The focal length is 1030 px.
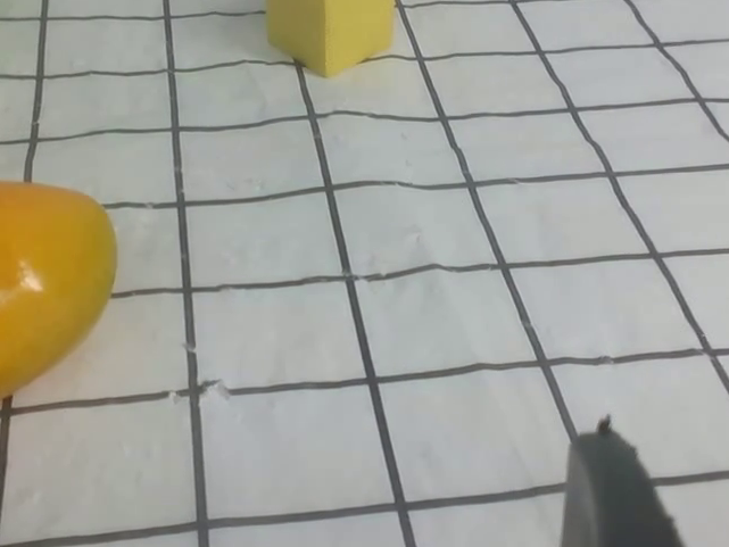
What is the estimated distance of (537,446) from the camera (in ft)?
0.912

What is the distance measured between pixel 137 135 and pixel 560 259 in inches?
6.19

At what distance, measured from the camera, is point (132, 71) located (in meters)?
0.403

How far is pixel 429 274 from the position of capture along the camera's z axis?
0.325 m

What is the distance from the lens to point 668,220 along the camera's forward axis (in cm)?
34.9

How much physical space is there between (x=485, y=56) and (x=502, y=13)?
3.7 centimetres

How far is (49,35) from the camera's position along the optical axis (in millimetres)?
420

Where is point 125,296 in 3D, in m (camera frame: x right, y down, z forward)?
(-0.073, 0.007, 0.311)

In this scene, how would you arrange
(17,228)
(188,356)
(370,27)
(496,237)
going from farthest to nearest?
(370,27), (496,237), (188,356), (17,228)

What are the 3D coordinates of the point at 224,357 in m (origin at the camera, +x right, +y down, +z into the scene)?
(-0.040, 0.024, 0.295)

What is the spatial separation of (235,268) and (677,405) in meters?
0.136

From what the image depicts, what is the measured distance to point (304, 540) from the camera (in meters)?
0.253

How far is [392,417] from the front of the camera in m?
0.282

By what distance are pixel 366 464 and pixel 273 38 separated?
0.210m

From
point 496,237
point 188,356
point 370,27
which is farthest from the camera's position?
point 370,27

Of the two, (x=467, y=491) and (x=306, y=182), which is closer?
(x=467, y=491)

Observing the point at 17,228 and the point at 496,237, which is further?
the point at 496,237

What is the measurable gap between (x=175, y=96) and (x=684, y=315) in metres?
0.201

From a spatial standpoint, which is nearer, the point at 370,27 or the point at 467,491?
the point at 467,491

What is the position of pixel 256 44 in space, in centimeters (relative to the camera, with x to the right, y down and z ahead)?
(-4.4, -9.4, 42.2)

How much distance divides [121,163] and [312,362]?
11.5cm

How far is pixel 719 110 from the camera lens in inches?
15.70

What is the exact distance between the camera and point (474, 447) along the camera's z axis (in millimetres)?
276
